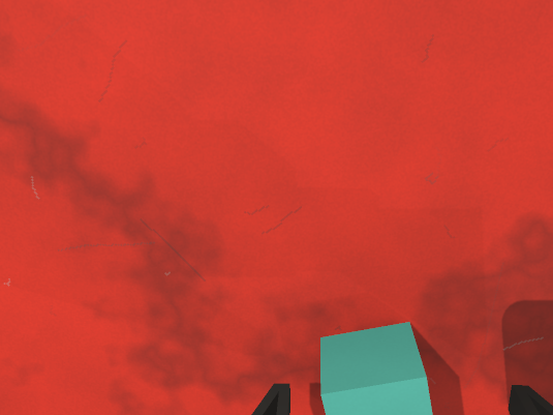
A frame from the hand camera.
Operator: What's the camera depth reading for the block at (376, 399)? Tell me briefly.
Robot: I'd say 14.2 cm.
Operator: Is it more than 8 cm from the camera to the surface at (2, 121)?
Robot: yes
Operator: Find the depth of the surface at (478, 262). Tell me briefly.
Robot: Depth: 15.8 cm.
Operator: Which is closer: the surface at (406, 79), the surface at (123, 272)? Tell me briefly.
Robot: Going with the surface at (406, 79).
